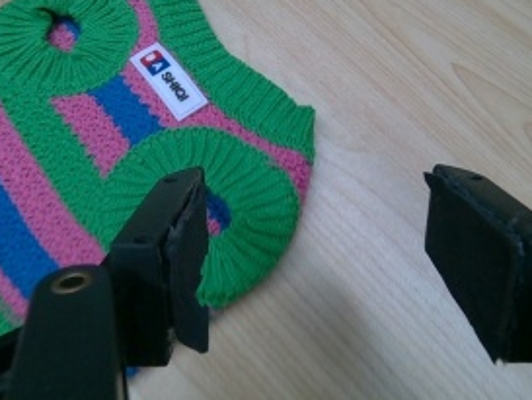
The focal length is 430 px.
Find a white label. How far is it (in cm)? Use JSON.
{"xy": [154, 63], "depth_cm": 17.6}
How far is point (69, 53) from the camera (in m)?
0.179
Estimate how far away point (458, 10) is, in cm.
20.3
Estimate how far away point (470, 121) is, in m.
0.176
